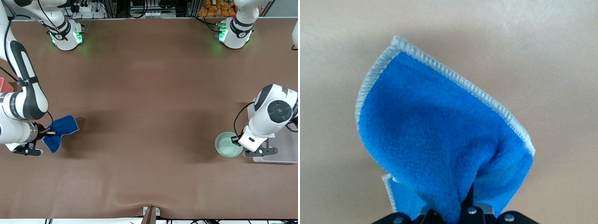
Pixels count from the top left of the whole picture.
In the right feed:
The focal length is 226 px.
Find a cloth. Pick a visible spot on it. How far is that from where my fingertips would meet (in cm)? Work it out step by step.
Where the fingertips would meet: pixel (460, 192), depth ~ 16.4 cm
Cloth: pixel (443, 138), depth ~ 12.5 cm
Ahead = object depth - fingertip depth = 12.5 - 16.4 = -3.9 cm
Right of the fingertips ~ -0.7 cm
Down from the fingertips ~ -4.4 cm
Straight-line distance = sqrt(ahead**2 + right**2 + down**2) = sqrt((-3.9)**2 + (-0.7)**2 + (-4.4)**2) = 5.9 cm
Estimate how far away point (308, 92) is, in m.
0.249
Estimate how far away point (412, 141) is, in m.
0.116
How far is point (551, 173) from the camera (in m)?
0.282
